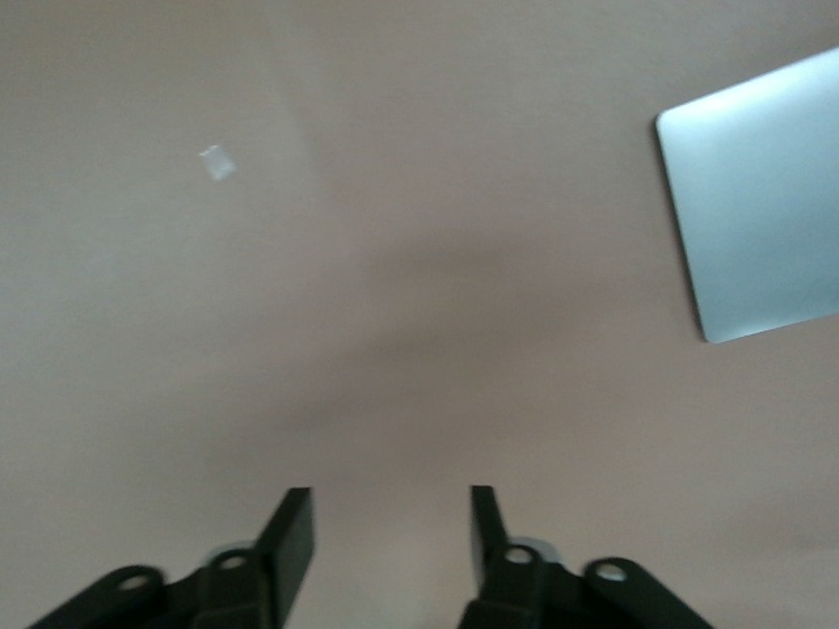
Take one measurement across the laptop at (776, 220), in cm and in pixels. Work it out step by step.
Physical size ≈ 21.1 cm
Endpoints: (745, 81), (800, 321)
Size in the image = √((800 − 745)² + (321 − 81)²) = 246 px
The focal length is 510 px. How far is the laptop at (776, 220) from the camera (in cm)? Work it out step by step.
Depth = focal length × physical size / size in the image = 510 × 21.1 / 246 = 43.7 cm
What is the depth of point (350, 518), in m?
0.599
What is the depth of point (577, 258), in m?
0.462
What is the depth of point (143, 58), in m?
0.459
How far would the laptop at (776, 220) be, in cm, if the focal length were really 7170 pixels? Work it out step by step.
Depth = focal length × physical size / size in the image = 7170 × 21.1 / 246 = 615.0 cm
